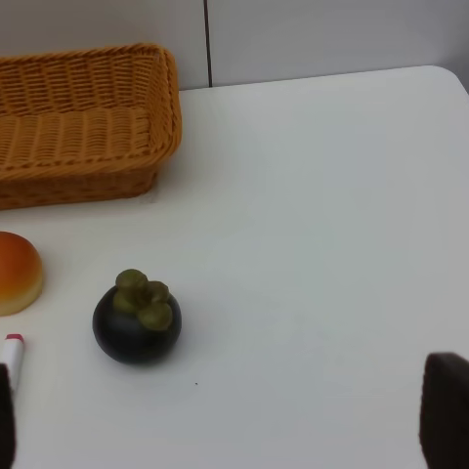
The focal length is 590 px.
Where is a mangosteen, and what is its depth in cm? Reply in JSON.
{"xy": [136, 319], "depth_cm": 40.8}
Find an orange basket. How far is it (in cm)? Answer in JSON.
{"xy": [13, 132], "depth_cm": 67.1}
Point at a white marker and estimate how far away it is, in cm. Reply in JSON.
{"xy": [15, 342], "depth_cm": 45.6}
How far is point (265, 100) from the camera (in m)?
0.689
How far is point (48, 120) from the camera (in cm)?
68.2
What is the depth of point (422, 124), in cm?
63.0
